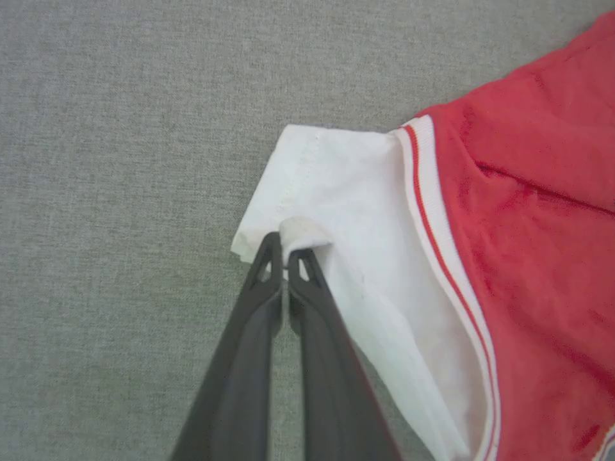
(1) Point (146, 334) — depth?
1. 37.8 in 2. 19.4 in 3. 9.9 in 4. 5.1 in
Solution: 4.
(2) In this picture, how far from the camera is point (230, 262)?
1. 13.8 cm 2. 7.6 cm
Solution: 1.
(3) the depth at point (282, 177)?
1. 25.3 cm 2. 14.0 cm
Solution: 2.
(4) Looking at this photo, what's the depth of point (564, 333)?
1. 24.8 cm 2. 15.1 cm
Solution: 2.
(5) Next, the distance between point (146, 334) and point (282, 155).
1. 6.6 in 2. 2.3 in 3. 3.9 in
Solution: 3.
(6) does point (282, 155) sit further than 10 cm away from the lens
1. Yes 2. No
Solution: 1.
